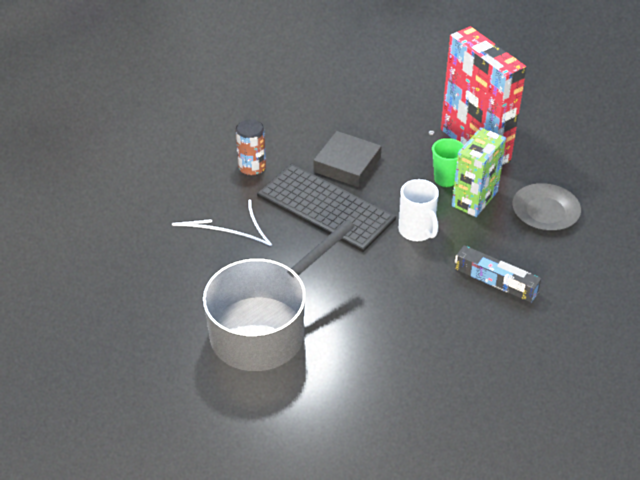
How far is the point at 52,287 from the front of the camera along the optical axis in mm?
2244

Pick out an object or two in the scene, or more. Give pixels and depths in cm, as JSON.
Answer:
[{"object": "cup", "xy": [445, 161], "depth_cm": 239.4}]

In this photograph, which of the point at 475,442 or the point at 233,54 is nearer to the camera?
the point at 475,442

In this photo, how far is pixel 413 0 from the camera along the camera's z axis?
3015 mm

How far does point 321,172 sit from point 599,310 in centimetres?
71.8

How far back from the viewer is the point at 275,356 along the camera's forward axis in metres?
2.066

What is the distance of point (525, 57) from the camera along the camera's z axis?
2819mm

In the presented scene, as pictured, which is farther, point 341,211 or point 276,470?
point 341,211

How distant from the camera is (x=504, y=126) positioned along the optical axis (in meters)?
2.415

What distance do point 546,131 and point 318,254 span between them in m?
0.787

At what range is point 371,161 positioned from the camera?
2.480 meters

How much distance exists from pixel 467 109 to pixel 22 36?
1265 millimetres

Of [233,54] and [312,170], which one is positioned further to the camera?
[233,54]

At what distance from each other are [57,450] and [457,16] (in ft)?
5.493

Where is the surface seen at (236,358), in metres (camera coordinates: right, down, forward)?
(-0.164, 0.233, 2.066)

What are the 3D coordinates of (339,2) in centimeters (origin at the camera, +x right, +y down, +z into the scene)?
(5.6, -67.9, 300.9)

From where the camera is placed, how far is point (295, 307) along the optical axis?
217.7 cm

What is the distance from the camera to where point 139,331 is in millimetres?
2158
